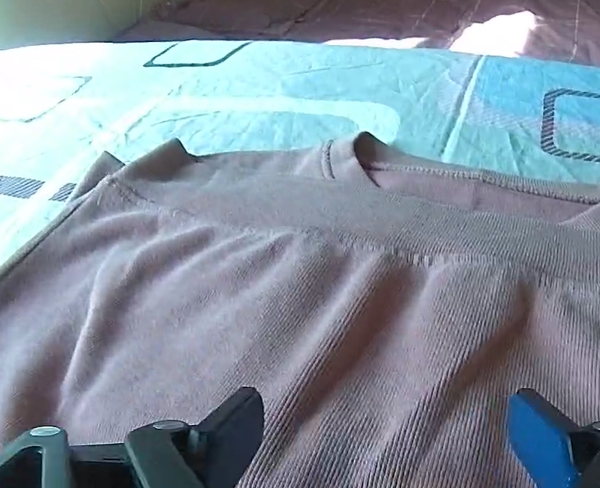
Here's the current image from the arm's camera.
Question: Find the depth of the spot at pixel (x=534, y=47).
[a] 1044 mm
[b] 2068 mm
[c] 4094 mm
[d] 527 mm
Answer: [a] 1044 mm

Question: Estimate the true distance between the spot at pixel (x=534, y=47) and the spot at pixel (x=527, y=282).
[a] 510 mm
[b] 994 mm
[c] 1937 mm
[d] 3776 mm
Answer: [b] 994 mm

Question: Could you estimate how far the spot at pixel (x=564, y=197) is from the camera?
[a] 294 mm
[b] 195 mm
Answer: [a] 294 mm

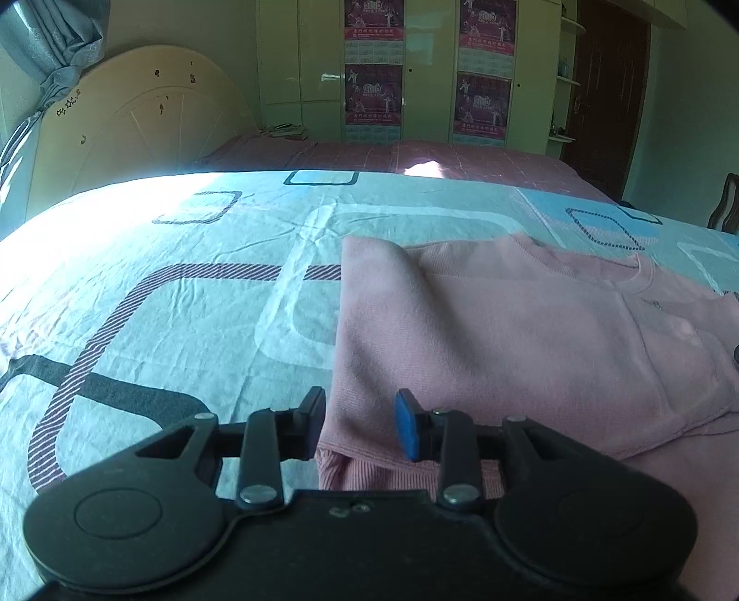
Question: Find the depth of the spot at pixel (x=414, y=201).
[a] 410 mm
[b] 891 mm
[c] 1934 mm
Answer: [a] 410 mm

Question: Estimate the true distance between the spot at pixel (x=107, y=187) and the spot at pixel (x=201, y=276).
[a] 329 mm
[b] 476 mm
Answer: [b] 476 mm

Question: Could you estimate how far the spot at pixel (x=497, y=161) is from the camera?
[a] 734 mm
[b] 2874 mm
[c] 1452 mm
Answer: [c] 1452 mm

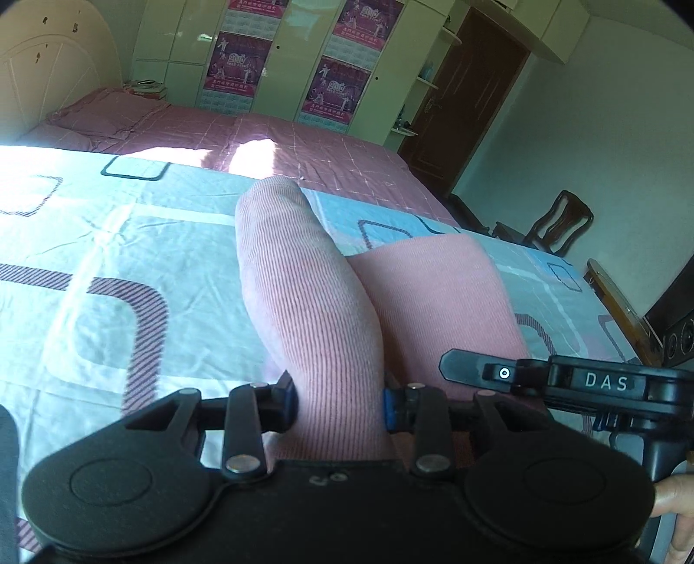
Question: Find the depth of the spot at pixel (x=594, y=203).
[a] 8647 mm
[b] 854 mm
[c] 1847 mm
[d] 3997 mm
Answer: [c] 1847 mm

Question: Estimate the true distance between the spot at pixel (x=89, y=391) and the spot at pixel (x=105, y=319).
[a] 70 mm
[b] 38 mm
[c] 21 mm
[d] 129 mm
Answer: [a] 70 mm

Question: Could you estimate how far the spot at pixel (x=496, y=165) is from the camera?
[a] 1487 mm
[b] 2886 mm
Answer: [b] 2886 mm

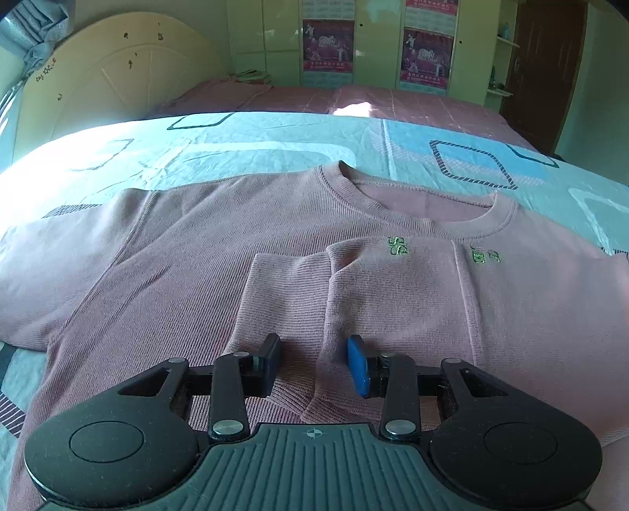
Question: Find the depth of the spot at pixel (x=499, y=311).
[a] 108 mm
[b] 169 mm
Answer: [b] 169 mm

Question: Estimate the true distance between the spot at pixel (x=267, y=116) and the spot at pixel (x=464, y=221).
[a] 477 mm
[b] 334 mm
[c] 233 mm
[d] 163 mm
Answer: [b] 334 mm

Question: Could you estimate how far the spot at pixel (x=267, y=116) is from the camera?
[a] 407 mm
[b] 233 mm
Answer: [a] 407 mm

